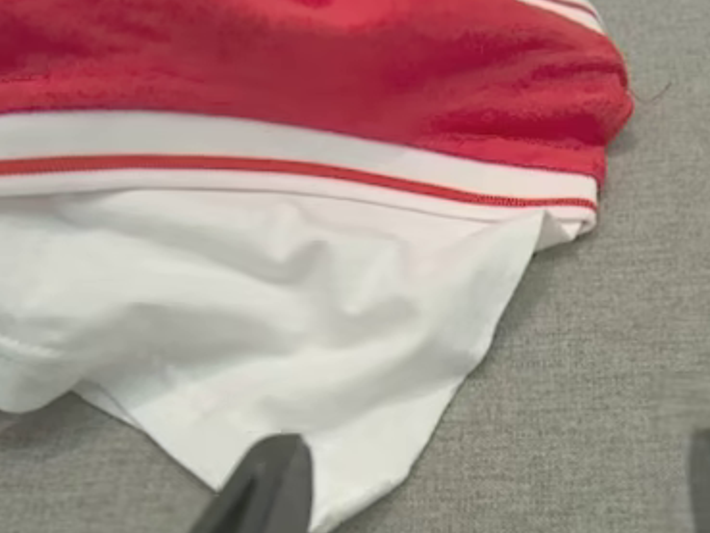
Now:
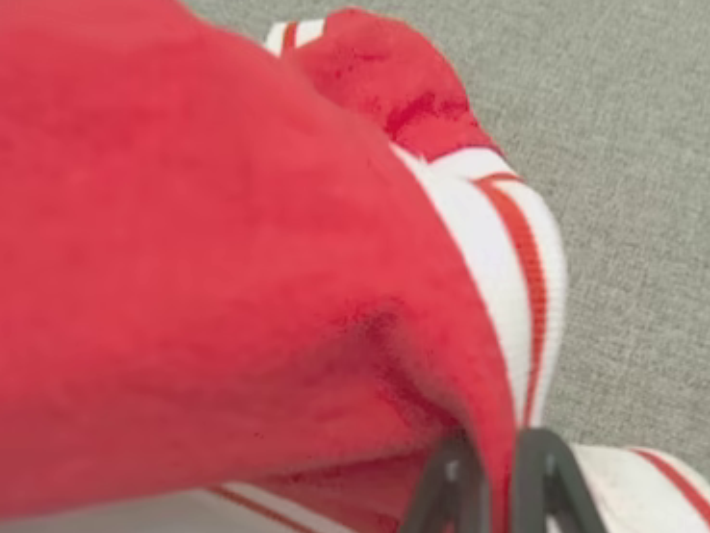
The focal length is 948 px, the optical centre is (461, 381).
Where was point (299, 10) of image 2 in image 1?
hidden
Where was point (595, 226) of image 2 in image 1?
hidden
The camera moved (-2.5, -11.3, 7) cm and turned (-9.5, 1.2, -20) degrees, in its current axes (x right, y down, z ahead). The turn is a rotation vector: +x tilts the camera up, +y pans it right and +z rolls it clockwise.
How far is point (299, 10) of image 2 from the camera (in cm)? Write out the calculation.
In image 1: hidden, so can't triangulate
Depth ≈ 26.2 cm
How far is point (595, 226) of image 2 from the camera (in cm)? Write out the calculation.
In image 1: hidden, so can't triangulate
Depth ≈ 22.5 cm
